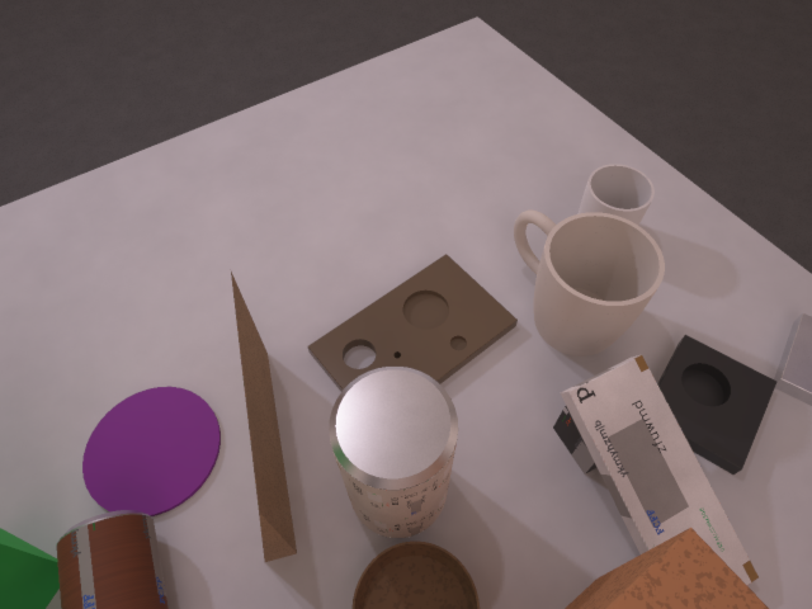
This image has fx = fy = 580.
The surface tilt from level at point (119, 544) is 34 degrees.
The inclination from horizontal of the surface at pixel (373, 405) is 0 degrees.
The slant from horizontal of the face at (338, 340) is 1 degree.
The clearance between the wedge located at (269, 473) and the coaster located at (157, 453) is 2.0 cm.
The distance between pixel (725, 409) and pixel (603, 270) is 13.2 cm.
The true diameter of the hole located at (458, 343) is 1.3 cm.
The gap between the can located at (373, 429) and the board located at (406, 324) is 0.9 cm.
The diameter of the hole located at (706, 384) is 3.5 cm.
